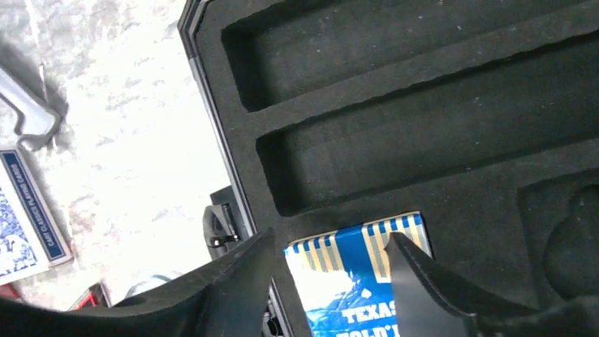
required lateral move for the black case at <480, 113>	Right
remaining TCP advance to the black case at <480, 113>	5.3 centimeters
